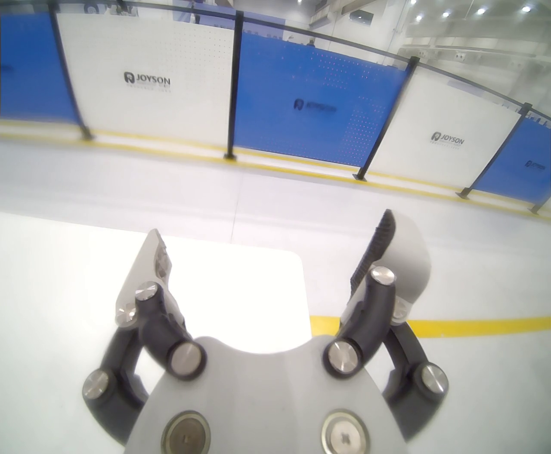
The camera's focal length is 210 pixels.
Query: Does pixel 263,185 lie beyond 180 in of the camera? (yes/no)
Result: No
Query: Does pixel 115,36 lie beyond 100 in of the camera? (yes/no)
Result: No
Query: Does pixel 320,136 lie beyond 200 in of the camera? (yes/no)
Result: No
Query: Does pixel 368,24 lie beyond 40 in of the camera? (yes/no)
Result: Yes
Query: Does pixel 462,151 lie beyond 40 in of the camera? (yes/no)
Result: Yes
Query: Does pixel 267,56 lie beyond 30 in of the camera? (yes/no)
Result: Yes
